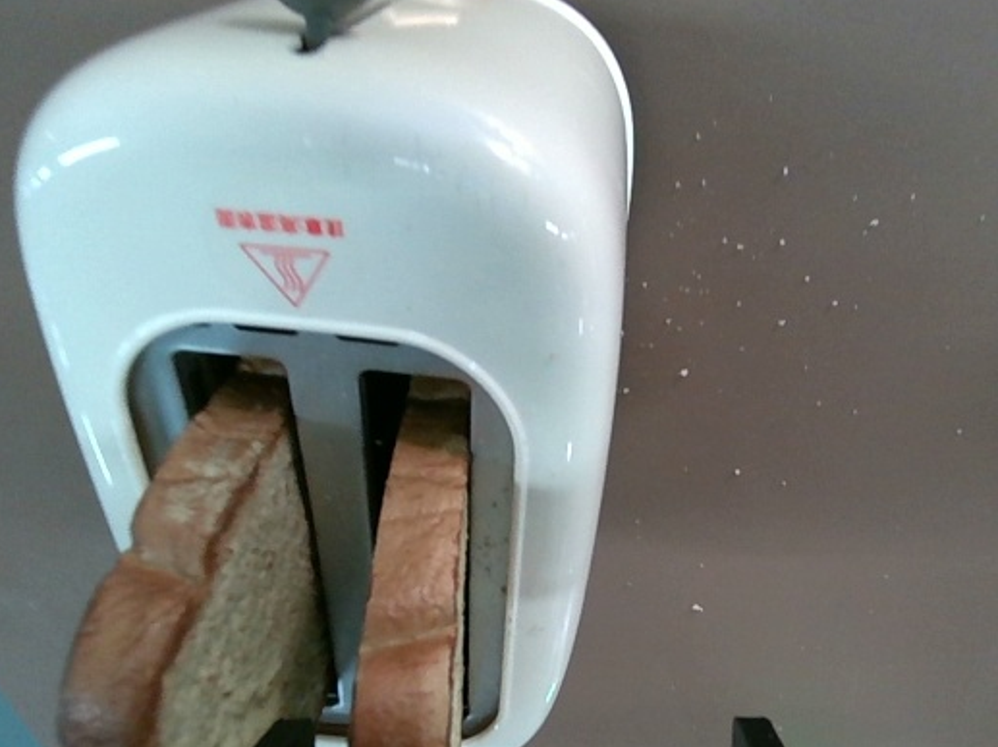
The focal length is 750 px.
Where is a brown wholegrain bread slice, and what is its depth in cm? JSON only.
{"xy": [410, 672], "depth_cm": 14.2}
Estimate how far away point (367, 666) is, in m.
0.143
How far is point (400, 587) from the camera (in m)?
0.152
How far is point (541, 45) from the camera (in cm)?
19.0
